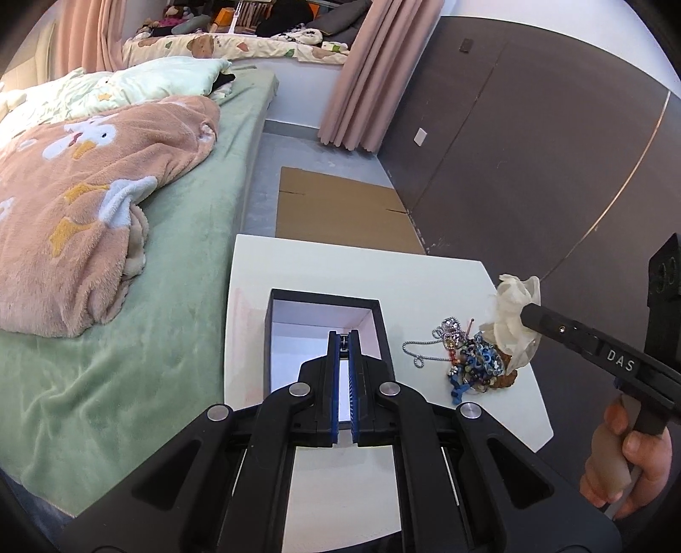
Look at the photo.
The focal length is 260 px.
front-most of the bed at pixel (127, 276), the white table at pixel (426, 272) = bed
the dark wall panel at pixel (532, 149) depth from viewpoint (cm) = 64.1
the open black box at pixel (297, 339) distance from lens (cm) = 26.4
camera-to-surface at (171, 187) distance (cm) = 34.7
